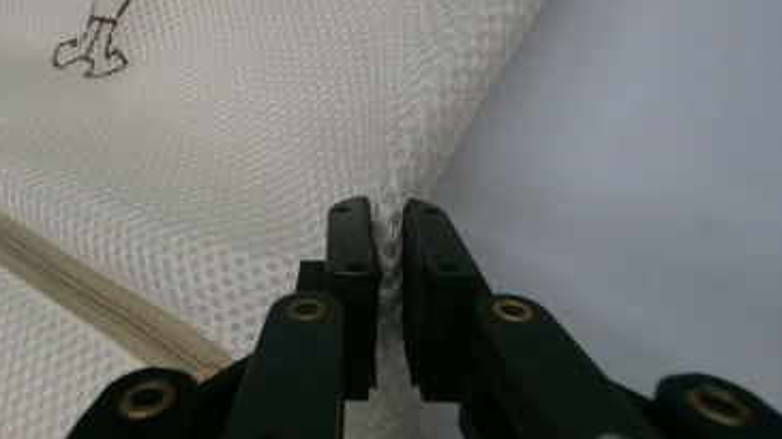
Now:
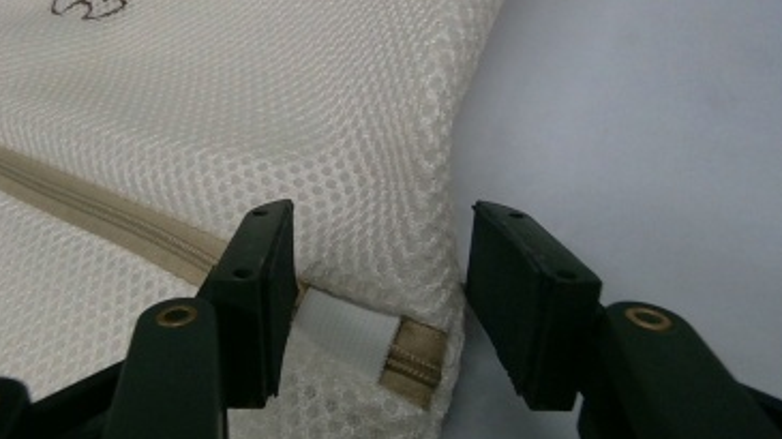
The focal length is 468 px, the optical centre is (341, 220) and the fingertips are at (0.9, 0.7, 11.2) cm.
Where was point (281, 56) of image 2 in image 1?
[273, 131]
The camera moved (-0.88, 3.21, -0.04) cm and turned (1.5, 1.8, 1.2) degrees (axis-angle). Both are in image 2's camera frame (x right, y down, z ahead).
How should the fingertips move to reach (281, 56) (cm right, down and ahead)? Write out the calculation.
Same point in image 1: (273, 131)
Lens distortion: small
Without the rotation = (273, 131) rotated by (-1.5, -1.8, -1.2) degrees = (257, 145)
Shift in y = 145 - 56 = 89 px
Pixels from centre = 145 - 220 = -75 px
Depth = (focal length × move down - pixels from centre × move ahead) / shift = (468 × 3.21 - (-75) × (-0.04)) / 89 = (1502.28 - 3) / 89 = 1499.28 / 89 = 16.8 cm
Right of the camera = (x - centre x) × depth / focal length = (281 - 341) × 16.8 / 468 = -2.2 cm
Down from the camera = (y - centre y) × depth / focal length = (56 - 220) × 16.8 / 468 = -5.9 cm
From the fingertips = (right, down, depth) - fingertips = (-2.2, -5.9, 16.8) - (0.9, 0.7, 11.2) = (-3.1, -6.6, 5.6) cm
Is that point where the fingertips would close? no
